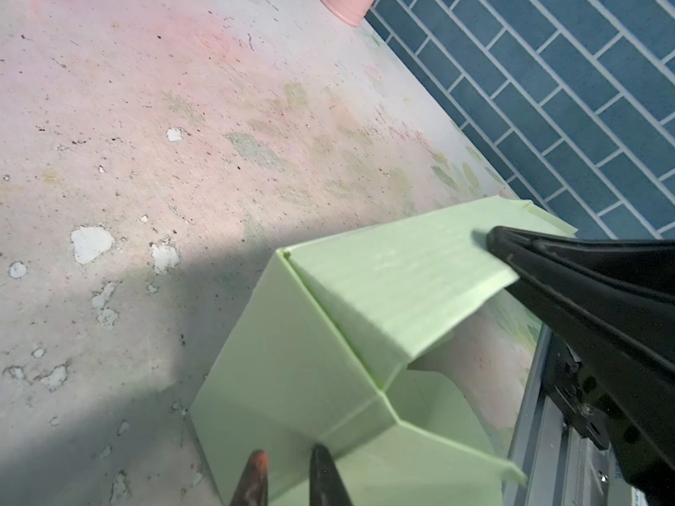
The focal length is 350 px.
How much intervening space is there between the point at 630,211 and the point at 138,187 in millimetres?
728

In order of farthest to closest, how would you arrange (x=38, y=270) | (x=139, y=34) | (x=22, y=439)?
(x=139, y=34)
(x=38, y=270)
(x=22, y=439)

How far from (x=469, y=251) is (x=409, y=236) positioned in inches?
0.85

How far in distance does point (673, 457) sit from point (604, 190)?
644 mm

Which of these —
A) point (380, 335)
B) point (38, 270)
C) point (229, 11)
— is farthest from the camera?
point (229, 11)

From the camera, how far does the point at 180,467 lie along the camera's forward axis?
0.455 ft

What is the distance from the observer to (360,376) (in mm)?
82

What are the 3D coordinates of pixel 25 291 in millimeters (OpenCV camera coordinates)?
(-133, 15, 133)

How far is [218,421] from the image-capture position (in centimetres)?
13.1

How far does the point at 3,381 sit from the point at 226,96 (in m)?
0.244

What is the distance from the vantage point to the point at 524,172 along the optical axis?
696 millimetres

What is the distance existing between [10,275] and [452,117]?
73.6 centimetres

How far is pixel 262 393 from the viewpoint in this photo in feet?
0.354

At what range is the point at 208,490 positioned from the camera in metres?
0.141

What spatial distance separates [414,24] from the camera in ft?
2.325

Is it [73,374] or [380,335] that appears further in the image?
[73,374]

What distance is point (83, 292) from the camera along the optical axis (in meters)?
0.147

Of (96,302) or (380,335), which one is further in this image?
(96,302)

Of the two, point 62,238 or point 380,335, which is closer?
point 380,335

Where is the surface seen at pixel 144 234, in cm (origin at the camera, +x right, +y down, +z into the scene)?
(-10.6, -0.9, 18.1)

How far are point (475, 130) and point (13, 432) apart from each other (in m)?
0.758

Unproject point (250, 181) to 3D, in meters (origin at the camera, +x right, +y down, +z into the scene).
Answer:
(-0.066, -0.048, 0.256)

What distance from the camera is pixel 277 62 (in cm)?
38.0
